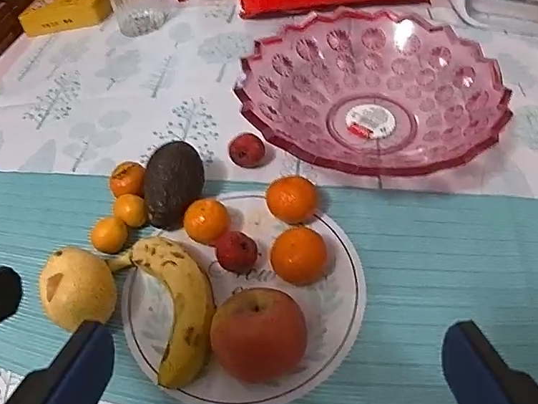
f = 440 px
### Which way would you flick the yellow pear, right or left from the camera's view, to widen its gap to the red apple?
left

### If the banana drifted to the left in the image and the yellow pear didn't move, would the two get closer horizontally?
yes

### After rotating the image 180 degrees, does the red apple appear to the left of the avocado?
yes

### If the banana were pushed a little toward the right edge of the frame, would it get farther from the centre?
no

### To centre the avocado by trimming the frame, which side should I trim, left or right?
right

